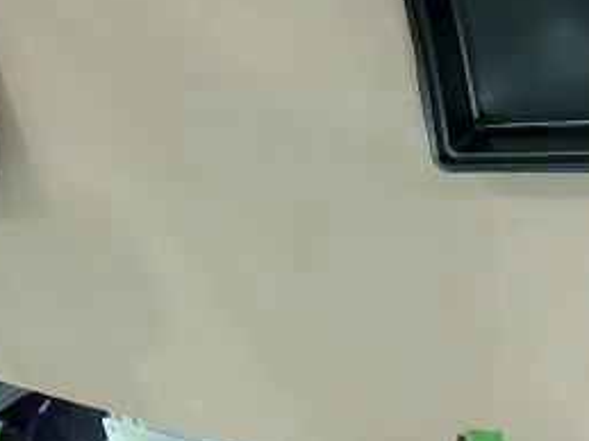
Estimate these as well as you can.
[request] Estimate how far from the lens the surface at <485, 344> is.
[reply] 44.1 centimetres
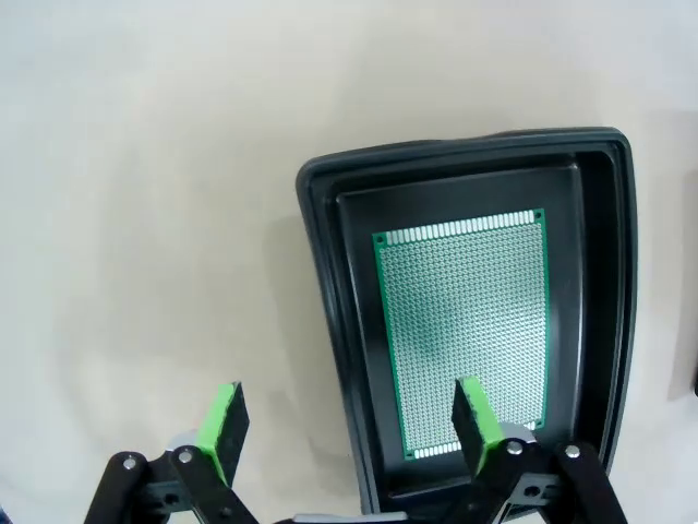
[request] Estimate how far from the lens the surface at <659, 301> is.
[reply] 17.8 centimetres
